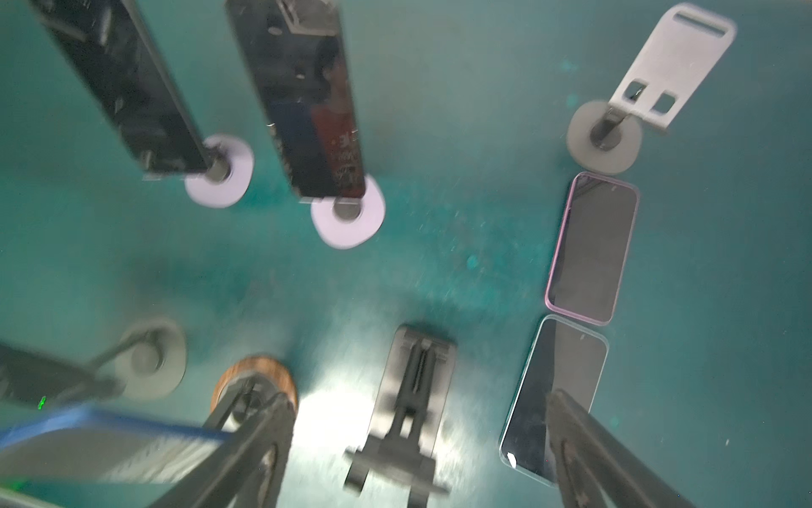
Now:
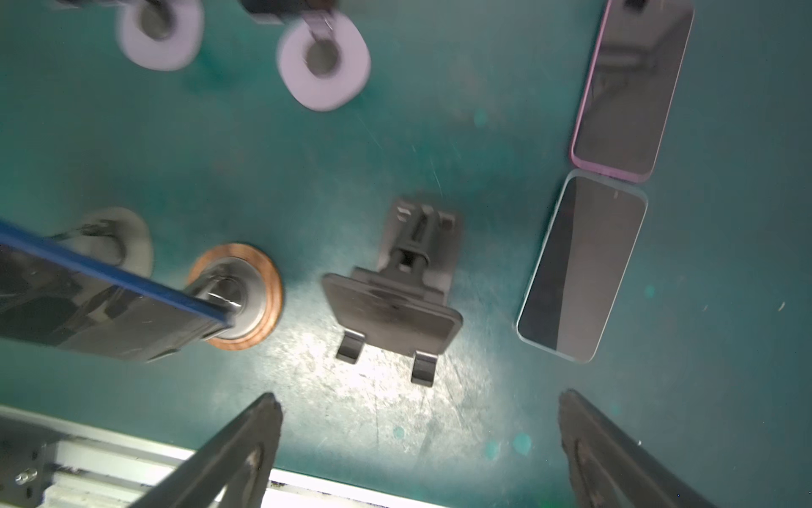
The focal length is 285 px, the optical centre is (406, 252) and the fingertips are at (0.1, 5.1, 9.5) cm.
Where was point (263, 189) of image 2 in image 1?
[288, 309]
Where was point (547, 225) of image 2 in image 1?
[526, 357]
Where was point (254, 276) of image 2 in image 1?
[273, 389]
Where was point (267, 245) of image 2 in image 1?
[287, 360]
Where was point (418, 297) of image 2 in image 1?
[415, 469]
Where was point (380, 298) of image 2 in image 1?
[386, 467]
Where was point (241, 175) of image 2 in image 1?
[271, 297]
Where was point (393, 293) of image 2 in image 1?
[396, 462]
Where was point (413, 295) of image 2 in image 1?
[412, 467]
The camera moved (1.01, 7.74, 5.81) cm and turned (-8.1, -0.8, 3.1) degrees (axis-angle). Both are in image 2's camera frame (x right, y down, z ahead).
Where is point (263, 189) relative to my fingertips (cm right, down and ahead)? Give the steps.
In image 1: (288, 309)
Lens distortion: small, but non-square pixels can throw off triangulation
Depth by eye ≈ 27.4 cm
Right of the camera ≈ -13.8 cm
Down from the camera ≈ -5.6 cm
Offset = (right, down, depth) - fingertips = (-13.8, -5.6, 27.4) - (0.1, 5.1, 9.5) = (-13.9, -10.7, 17.9) cm
Between the fingers? no
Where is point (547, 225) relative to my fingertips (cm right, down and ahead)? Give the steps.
In image 1: (526, 357)
Lens distortion: small, but non-square pixels can throw off triangulation
Depth by eye ≈ 25.9 cm
Right of the camera ≈ 12.8 cm
Down from the camera ≈ -2.2 cm
Offset = (right, down, depth) - fingertips = (12.8, -2.2, 25.9) - (0.1, 5.1, 9.5) = (12.7, -7.3, 16.4) cm
Between the fingers? no
